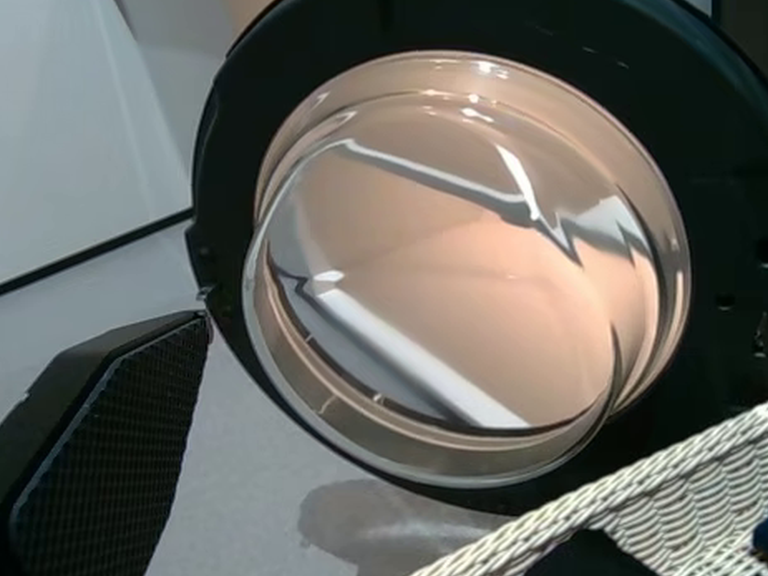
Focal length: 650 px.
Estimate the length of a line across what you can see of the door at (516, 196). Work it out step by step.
True span: about 40.6 cm
Edges: (228, 341), (758, 76)
Span in pixels = sqrt((758 - 228)^2 + (341 - 76)^2) = 593 px
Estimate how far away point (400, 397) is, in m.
0.451
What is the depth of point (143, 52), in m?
1.548
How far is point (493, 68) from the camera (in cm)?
35.3
